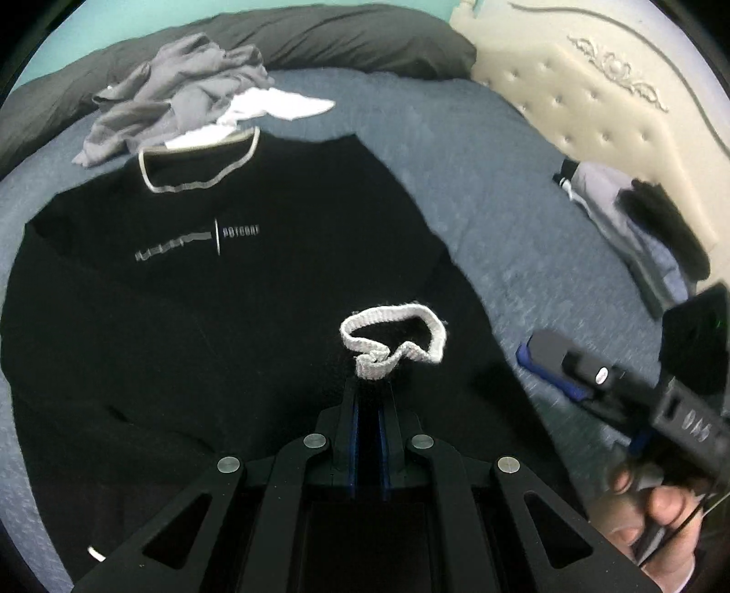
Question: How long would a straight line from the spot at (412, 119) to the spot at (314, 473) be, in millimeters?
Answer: about 589 millimeters

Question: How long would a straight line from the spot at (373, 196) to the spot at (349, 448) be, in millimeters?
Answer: about 245 millimeters

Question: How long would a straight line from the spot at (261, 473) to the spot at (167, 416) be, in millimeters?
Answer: about 121 millimeters

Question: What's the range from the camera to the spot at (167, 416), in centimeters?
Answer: about 13.5 centimeters

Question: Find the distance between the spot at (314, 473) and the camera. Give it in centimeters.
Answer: about 6.7 centimeters

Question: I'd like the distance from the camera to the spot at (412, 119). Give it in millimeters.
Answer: about 464 millimeters

